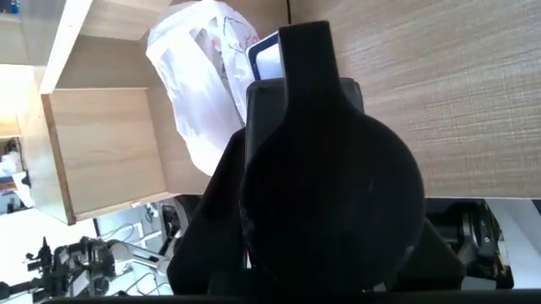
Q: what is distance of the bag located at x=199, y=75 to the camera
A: 55.4 centimeters.
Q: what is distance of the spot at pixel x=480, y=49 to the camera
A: 27.0 centimeters.
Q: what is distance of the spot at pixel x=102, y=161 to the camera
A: 73.6 centimeters.
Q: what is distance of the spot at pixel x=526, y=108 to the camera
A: 25.2 centimeters.
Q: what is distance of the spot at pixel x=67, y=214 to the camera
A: 67.2 centimeters.
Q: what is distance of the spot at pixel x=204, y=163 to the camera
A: 50.1 centimeters.
